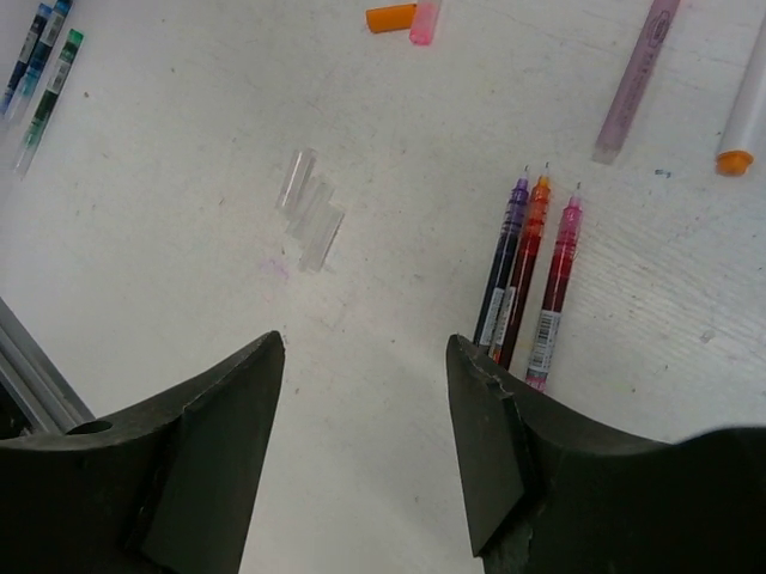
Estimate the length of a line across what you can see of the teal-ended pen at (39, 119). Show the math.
Real size ≈ 14.6 cm
Opposite edges: (16, 174), (78, 32)
Apparent size = √((78 − 16)² + (174 − 32)²) = 155 px
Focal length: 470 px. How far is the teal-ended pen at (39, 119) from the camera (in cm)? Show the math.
Distance = focal length × real size / apparent size = 470 × 14.6 / 155 = 44.3 cm
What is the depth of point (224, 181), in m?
0.333
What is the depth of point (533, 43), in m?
0.249
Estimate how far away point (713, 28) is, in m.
0.214
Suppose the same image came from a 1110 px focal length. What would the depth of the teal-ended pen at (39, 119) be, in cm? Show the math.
Distance = focal length × real size / apparent size = 1110 × 14.6 / 155 = 104.6 cm
